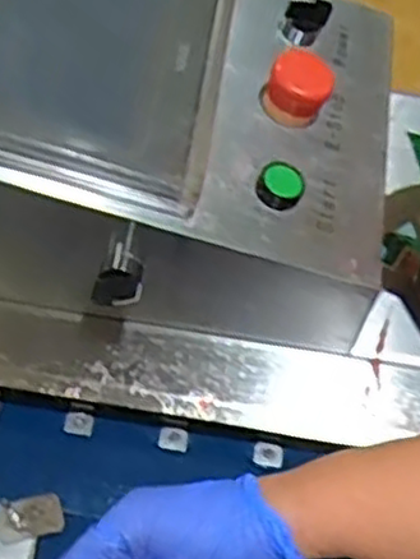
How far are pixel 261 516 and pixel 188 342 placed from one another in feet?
0.583

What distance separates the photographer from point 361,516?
39.6 cm

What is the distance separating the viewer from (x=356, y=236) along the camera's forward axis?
0.516m

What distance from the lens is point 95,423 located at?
1.847ft

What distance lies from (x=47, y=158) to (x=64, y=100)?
4.1 centimetres

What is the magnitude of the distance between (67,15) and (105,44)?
1.06 inches

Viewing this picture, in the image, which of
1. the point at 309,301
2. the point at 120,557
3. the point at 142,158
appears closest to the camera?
the point at 120,557

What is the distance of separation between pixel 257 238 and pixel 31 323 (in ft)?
0.555

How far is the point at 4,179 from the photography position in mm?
470

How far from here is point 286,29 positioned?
58.6cm

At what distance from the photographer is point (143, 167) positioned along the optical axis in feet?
1.550

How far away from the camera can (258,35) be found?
0.586m

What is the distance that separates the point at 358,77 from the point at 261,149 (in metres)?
0.107

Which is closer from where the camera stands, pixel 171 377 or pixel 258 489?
pixel 258 489

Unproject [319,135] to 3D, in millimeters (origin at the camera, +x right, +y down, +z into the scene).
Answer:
(69, -90, 555)

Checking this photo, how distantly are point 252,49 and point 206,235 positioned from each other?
15.3cm

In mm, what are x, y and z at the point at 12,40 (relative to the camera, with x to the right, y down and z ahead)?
(-112, -134, 499)

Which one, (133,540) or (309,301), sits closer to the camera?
(133,540)

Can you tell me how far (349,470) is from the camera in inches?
16.27

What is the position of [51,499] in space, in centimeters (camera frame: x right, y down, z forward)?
(-9.8, 13.6, 52.0)

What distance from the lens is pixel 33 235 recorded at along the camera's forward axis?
554 millimetres

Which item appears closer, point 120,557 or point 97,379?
point 120,557

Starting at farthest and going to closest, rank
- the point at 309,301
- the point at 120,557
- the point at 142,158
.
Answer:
1. the point at 309,301
2. the point at 142,158
3. the point at 120,557
